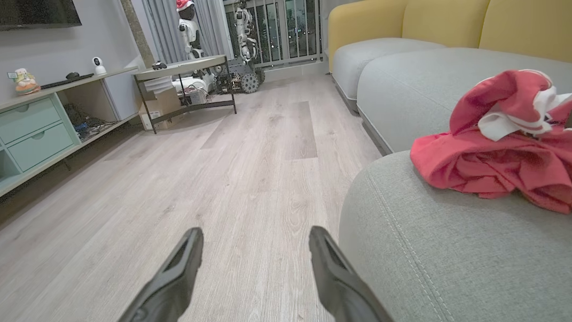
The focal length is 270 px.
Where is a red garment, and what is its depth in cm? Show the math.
Location: (518, 140)
Opposite edges: (500, 196), (524, 70)
Apparent size = sqrt((524 - 500)^2 + (196 - 70)^2) = 128 px
Actual size: about 13.6 cm
Distance = focal length * actual size / apparent size = 270 * 13.6 / 128 = 28.7 cm
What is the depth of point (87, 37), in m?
2.38
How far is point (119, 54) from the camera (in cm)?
277.2
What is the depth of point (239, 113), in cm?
244.1
